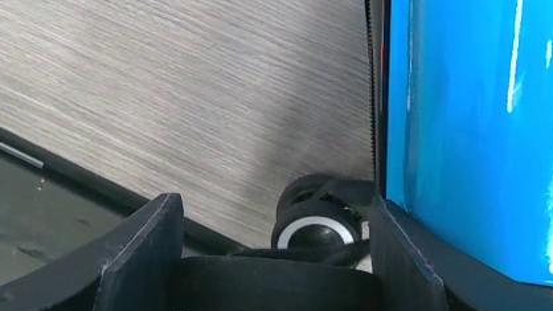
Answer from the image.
the black wheel at [307, 224] distance (gripper tips) (centimeters)	15.5
